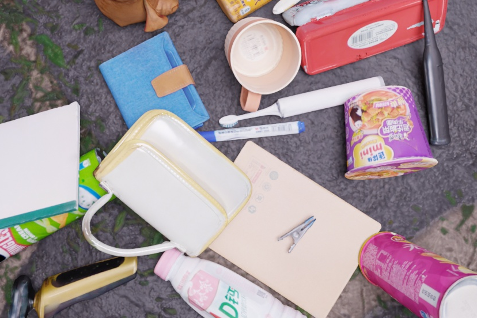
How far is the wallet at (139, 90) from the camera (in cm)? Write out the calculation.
Edge pixels: (151, 37), (197, 128)
Actual size ≈ 13.3 cm
Size in pixels = sqrt((197 - 151)^2 + (128 - 37)^2) = 102 px
Focal length ≈ 530 px
Distance from the camera = focal length * actual size / size in pixels = 530 * 13.3 / 102 = 69.1 cm
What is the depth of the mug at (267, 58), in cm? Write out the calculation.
Edge pixels: (256, 16), (256, 111)
Actual size ≈ 11.7 cm
Size in pixels = 111 - 16 = 95 px
Distance from the camera = focal length * actual size / size in pixels = 530 * 11.7 / 95 = 65.3 cm
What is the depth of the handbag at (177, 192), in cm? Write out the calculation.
Edge pixels: (197, 132), (97, 249)
Actual size ≈ 18.2 cm
Size in pixels = sqrt((197 - 97)^2 + (249 - 132)^2) = 154 px
Distance from the camera = focal length * actual size / size in pixels = 530 * 18.2 / 154 = 62.6 cm
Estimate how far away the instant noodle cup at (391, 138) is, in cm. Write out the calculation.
Edge pixels: (346, 160), (437, 161)
Actual size ≈ 11.3 cm
Size in pixels = sqrt((437 - 346)^2 + (161 - 160)^2) = 91 px
Distance from the camera = focal length * actual size / size in pixels = 530 * 11.3 / 91 = 65.8 cm
